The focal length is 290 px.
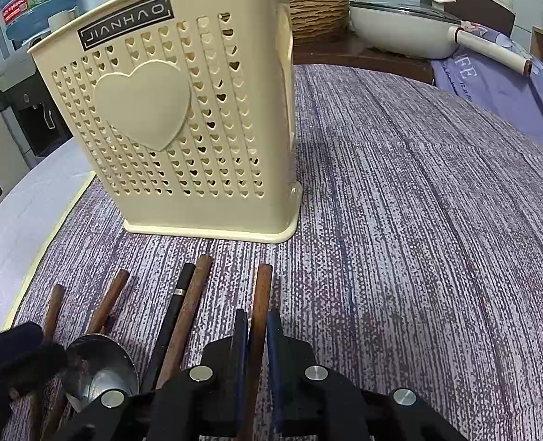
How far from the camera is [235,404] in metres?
0.065

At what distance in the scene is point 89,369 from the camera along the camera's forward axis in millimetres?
101

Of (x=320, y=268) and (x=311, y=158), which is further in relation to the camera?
(x=311, y=158)

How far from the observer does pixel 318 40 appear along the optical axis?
0.630 meters

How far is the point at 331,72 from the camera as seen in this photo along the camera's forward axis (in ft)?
1.410

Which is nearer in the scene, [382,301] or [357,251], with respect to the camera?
[382,301]

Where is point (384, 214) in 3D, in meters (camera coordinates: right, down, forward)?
(0.078, -0.005, 0.188)

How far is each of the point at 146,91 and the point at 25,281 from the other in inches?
7.83

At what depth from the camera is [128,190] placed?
17.9 centimetres

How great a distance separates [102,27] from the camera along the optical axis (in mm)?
91

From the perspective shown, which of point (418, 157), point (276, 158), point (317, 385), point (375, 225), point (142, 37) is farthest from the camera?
point (418, 157)

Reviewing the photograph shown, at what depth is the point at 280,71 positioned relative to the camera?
0.113 metres

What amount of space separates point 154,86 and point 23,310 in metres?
0.196

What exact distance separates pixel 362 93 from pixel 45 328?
16.80 inches

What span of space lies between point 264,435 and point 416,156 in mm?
246

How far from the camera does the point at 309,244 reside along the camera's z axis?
0.176 meters

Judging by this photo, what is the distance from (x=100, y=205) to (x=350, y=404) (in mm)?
253

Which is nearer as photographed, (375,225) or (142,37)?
(142,37)

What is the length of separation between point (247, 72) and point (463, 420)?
0.183m

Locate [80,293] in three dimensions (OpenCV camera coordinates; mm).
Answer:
(-133, 49, 165)

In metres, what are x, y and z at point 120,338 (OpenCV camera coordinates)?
(-0.086, 0.066, 0.138)

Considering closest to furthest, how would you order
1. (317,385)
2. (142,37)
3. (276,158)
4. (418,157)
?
(317,385) → (142,37) → (276,158) → (418,157)

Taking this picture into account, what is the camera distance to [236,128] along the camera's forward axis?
129 millimetres
